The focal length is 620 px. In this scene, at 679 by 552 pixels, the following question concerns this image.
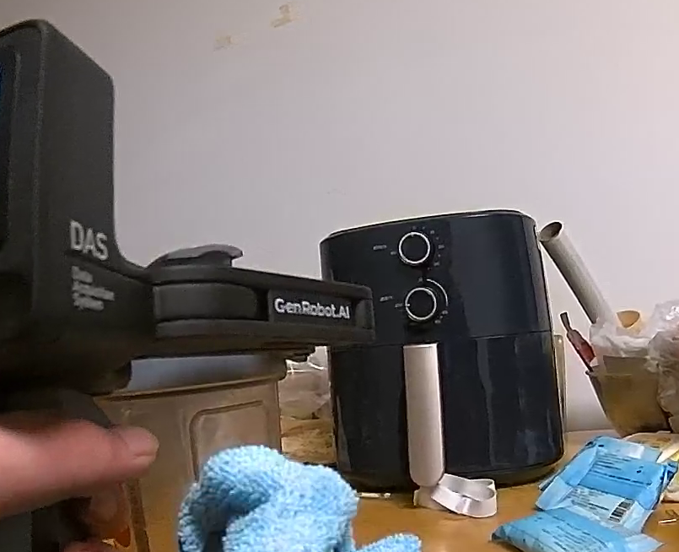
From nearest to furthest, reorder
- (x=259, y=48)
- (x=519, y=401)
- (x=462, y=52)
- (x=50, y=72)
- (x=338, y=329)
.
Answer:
(x=50, y=72) → (x=338, y=329) → (x=519, y=401) → (x=462, y=52) → (x=259, y=48)

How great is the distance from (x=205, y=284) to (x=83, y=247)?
46 mm

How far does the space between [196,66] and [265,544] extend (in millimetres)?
1305

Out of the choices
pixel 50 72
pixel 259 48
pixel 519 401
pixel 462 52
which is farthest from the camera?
pixel 259 48

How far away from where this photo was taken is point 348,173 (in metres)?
1.165

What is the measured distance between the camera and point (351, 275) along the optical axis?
2.265 feet

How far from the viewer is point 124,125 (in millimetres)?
1317

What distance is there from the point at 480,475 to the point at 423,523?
0.381 feet

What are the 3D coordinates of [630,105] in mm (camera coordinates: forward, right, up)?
(1025, 527, 328)

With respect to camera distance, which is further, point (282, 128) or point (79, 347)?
point (282, 128)

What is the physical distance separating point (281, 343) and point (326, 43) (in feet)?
3.656

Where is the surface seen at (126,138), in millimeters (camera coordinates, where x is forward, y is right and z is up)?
(1313, -458, 316)

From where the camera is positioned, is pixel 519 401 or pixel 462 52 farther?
pixel 462 52

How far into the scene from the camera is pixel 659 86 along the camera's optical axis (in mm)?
1010

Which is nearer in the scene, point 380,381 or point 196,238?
point 380,381

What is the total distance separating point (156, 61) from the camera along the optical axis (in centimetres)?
130.4

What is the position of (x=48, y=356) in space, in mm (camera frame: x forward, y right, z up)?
(126, -63, -16)

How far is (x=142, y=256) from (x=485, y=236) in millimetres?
842

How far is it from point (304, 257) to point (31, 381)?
1038mm

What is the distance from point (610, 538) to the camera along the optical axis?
36.9cm

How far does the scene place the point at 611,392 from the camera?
2.447 ft

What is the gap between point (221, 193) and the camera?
123.5 cm

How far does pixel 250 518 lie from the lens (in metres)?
0.109
